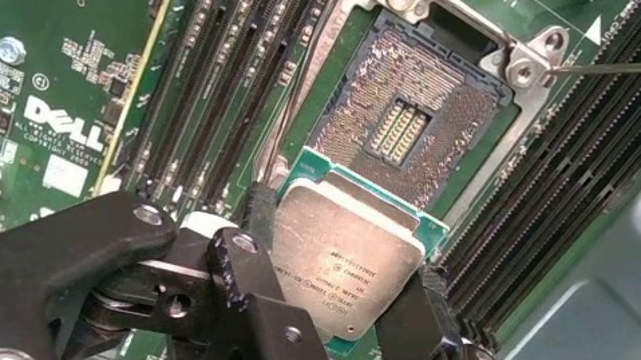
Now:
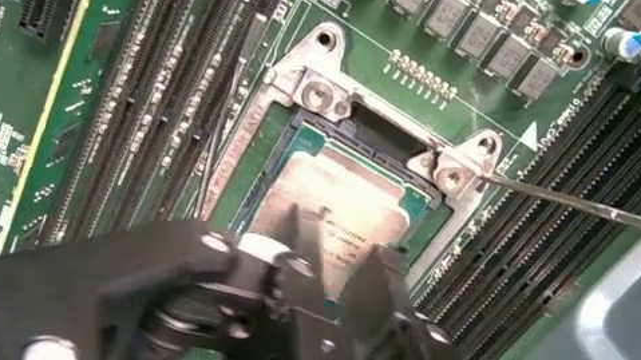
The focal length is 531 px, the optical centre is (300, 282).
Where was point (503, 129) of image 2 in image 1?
[570, 24]
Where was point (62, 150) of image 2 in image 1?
[160, 57]
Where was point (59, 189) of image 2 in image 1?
[148, 105]
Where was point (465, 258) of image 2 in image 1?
[530, 157]
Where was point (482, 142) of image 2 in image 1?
[549, 39]
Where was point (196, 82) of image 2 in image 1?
out of view
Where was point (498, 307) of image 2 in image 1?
[560, 205]
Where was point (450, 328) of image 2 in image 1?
[515, 230]
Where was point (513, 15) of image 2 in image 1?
out of view
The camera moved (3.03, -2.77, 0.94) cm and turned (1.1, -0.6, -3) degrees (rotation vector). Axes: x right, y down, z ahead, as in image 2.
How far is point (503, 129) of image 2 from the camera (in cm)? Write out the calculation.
Same point in image 1: (570, 24)
Lens distortion: small
Without the rotation = (570, 24) rotated by (-1.1, 0.6, 3) degrees = (587, 50)
Disparity in x = 587 - 503 = 84 px
Pixels from centre = 587 - 300 = 287 px
Depth = (focal length · move right - pixels from centre · move ahead) / disparity = (531 · 3.03 - 287 · 0.94) / 84 = (1608.93 - 269.78) / 84 = 1339.15 / 84 = 15.9 cm
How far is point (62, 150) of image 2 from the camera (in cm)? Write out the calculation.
Same point in image 1: (160, 57)
Lens distortion: small
Without the rotation = (160, 57) rotated by (-1.1, 0.6, 3) degrees = (179, 63)
Disparity in x = 179 - 62 = 117 px
Pixels from centre = 179 - 300 = -121 px
Depth = (focal length · move right - pixels from centre · move ahead) / disparity = (531 · 3.03 - (-121) · 0.94) / 117 = (1608.93 - (-113.74)) / 117 = 1722.67 / 117 = 14.7 cm
